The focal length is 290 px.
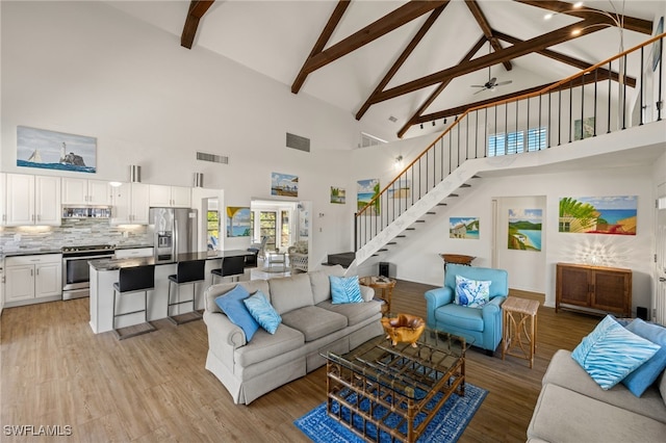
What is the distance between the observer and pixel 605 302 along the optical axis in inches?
190

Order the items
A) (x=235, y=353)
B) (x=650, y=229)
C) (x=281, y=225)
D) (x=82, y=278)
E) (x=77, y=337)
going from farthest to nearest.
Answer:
(x=281, y=225) → (x=82, y=278) → (x=650, y=229) → (x=77, y=337) → (x=235, y=353)

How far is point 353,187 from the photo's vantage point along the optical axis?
30.2ft

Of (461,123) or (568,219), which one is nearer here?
(568,219)

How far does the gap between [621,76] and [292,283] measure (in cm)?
541

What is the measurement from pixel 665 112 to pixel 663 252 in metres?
1.75

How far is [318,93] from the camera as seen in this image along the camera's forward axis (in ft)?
26.3

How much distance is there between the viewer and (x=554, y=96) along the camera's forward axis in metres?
6.28

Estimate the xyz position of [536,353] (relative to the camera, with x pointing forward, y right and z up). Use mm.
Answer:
(3650, 2600, -1682)

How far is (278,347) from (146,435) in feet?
3.82

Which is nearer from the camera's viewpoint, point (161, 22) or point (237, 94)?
point (161, 22)

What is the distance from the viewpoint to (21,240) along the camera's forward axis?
5523 mm

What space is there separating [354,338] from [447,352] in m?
1.22

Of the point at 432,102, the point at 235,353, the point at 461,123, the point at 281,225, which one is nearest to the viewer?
the point at 235,353

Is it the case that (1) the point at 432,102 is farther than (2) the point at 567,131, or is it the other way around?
(1) the point at 432,102

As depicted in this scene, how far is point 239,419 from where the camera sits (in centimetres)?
242

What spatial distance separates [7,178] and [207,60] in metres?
4.23

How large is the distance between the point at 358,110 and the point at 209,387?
331 inches

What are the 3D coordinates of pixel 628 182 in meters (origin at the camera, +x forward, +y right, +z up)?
(4.95, 5.11, 0.68)

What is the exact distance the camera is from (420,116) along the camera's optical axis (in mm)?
9820

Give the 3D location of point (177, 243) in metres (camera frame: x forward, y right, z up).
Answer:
(6.24, -3.40, -0.49)

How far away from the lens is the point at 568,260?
18.0 feet

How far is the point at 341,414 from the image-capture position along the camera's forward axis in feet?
7.98
